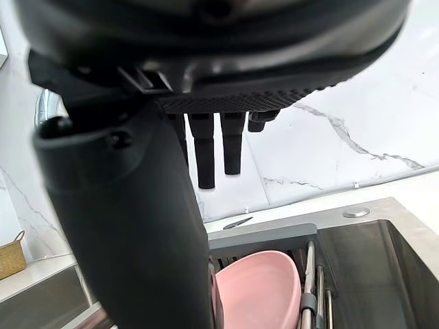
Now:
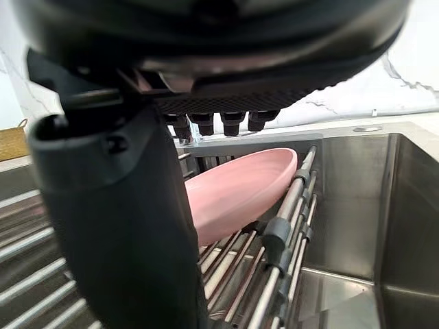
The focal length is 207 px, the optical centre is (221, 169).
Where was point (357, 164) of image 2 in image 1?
[358, 254]
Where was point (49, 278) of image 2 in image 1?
out of view
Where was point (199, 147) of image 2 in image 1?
hidden
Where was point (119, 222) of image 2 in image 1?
on the gripper
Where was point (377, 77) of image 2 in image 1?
[347, 154]
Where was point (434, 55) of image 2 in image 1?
[391, 129]
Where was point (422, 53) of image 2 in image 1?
[380, 129]
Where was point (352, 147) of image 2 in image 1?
[347, 237]
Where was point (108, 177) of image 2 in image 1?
on the gripper
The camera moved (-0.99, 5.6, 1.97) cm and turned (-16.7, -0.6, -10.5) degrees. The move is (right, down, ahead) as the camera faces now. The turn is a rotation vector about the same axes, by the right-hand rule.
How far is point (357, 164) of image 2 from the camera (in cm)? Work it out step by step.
Same point in image 1: (358, 254)
Lens distortion: small
Without the rotation = (358, 254) rotated by (16.7, 0.6, 10.5) degrees = (338, 211)
Parallax in y = 211 - 164 = 47 px
Pixels from centre = 211 - 169 = 42 px
Depth = (focal length · move down - pixels from centre · move ahead) / parallax = (207 · 5.6 - 42 · 1.97) / 47 = (1159.2 - 82.74) / 47 = 1076.46 / 47 = 22.9 cm
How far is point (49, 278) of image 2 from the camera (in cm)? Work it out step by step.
Same point in image 1: out of view, so can't triangulate
Estimated depth ≈ 17.1 cm
